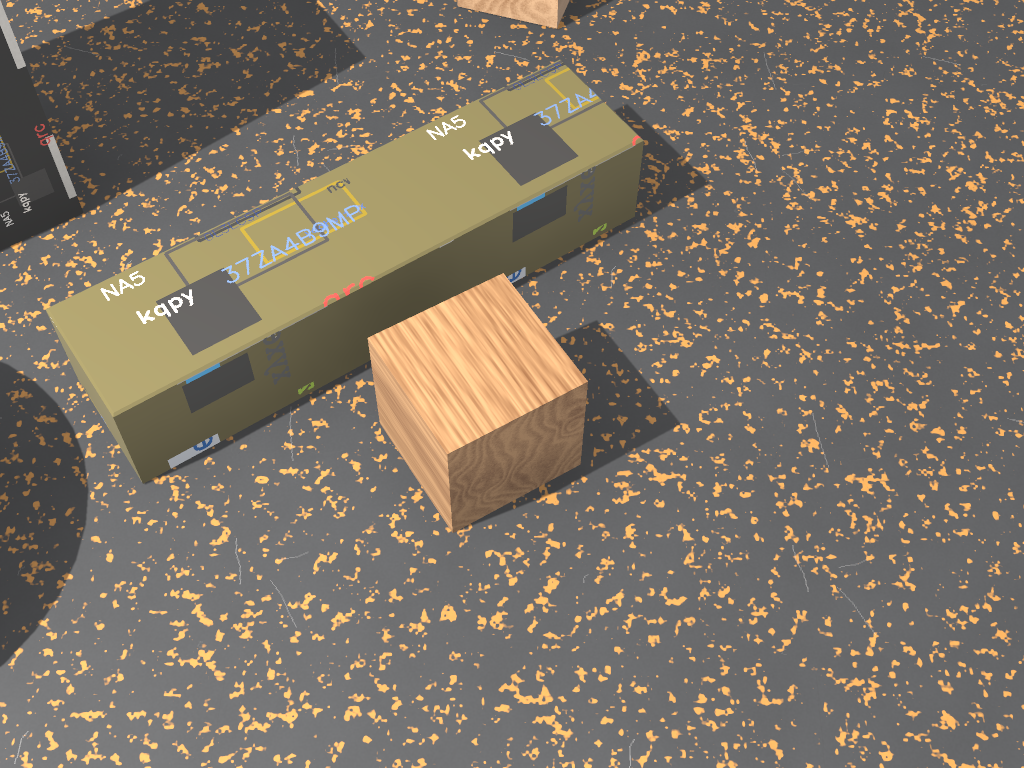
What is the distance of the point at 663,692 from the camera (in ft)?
1.216

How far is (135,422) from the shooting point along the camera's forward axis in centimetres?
38.3

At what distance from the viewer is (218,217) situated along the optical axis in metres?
0.467

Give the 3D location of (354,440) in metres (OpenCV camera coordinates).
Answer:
(-0.049, 0.018, 0.416)

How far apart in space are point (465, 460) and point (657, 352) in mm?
95

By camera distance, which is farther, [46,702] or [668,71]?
[668,71]

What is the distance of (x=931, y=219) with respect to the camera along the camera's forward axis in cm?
46.7

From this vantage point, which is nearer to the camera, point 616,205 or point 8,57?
point 8,57

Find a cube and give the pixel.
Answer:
(479, 400)

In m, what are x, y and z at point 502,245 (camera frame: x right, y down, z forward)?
(-0.003, -0.044, 0.430)

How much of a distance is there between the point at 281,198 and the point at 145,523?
0.108m

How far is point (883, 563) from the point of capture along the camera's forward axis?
15.47 inches

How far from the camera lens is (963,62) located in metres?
0.512

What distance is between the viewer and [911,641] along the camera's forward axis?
37.9cm

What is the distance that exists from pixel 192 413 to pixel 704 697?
16.9 centimetres

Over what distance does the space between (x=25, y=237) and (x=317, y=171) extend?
102 mm

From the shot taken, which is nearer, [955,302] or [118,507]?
[118,507]

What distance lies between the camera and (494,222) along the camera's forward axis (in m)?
0.418
